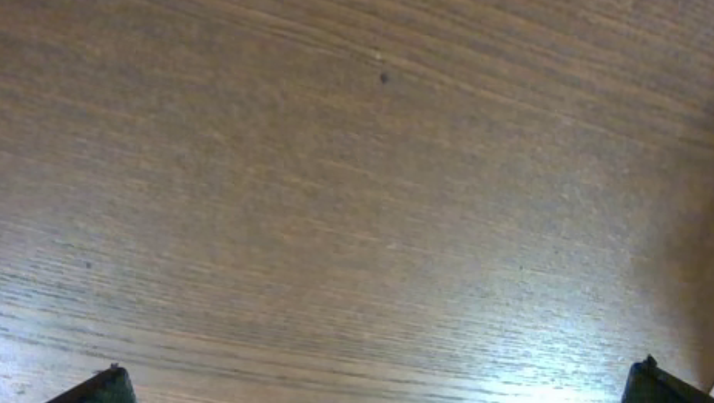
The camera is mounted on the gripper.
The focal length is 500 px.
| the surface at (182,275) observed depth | 23.1 centimeters |
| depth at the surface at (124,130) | 21.2 centimeters |
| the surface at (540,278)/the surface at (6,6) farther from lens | The surface at (540,278) |
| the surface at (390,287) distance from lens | 23.6 centimeters |
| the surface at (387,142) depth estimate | 21.6 centimeters |
